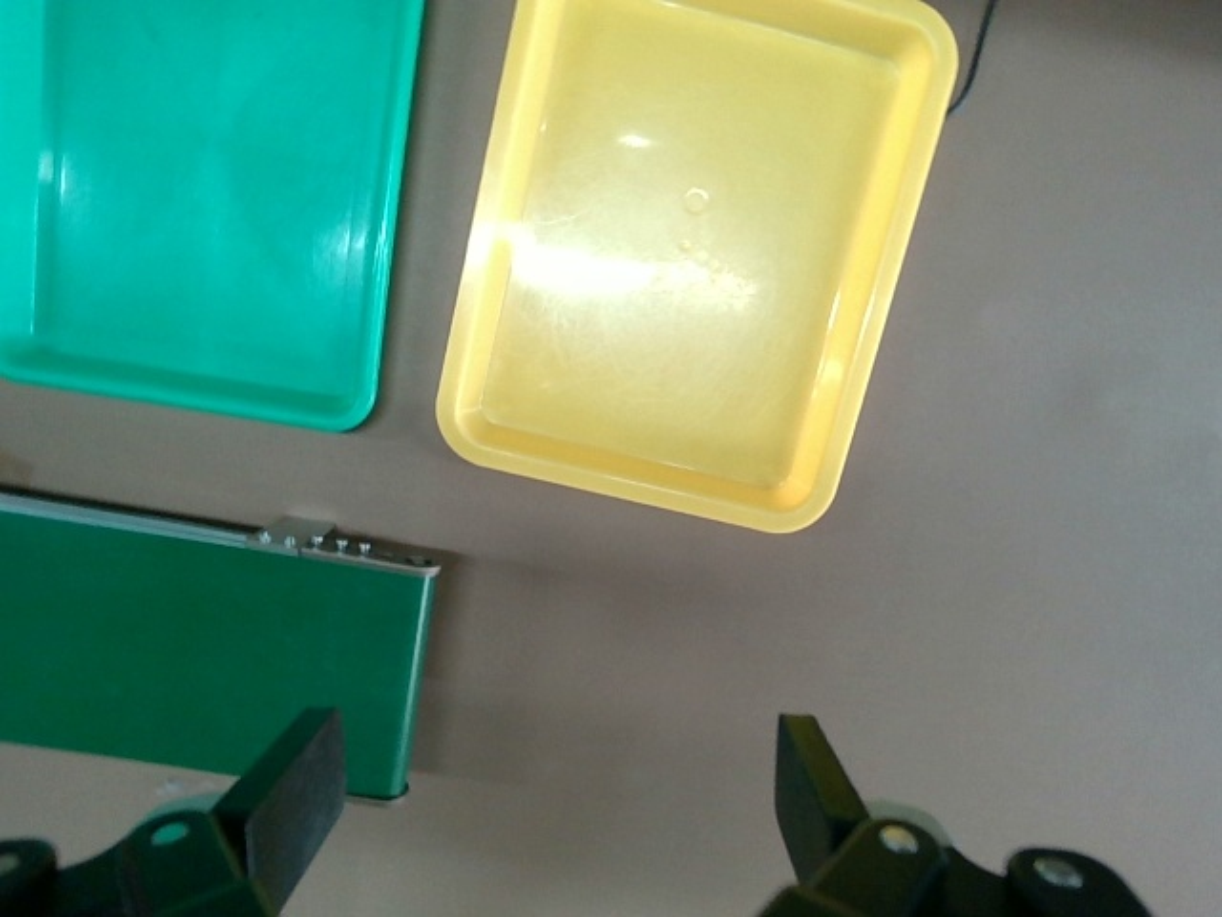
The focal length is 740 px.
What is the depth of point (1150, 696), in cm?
54.1
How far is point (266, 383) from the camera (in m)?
0.49
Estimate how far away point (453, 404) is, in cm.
46.8
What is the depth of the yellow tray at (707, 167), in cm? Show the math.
Real span ≈ 26.2 cm
Opposite edges: (481, 185), (895, 277)
Apparent span = √((895 - 481)² + (277 - 185)²) = 424 px
Depth = focal length · real span / apparent span = 740 · 26.2 / 424 = 45.7 cm
